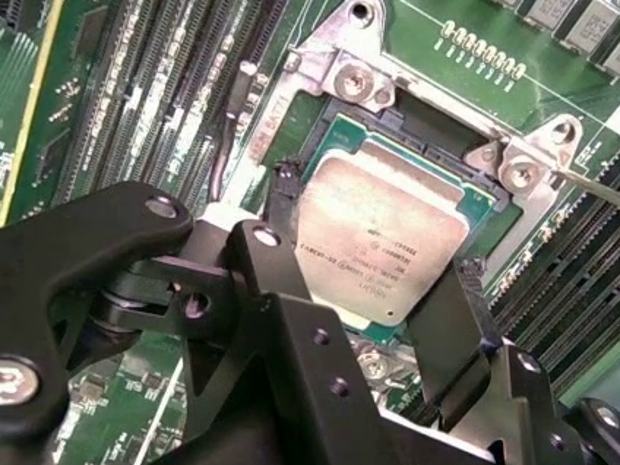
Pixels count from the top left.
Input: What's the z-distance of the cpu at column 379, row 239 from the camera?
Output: 14.6cm.
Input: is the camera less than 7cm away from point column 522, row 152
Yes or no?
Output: No.
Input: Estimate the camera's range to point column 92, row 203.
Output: 10.1cm.
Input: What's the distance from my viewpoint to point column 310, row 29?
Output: 13.1cm.
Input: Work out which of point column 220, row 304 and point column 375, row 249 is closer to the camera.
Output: Point column 220, row 304.
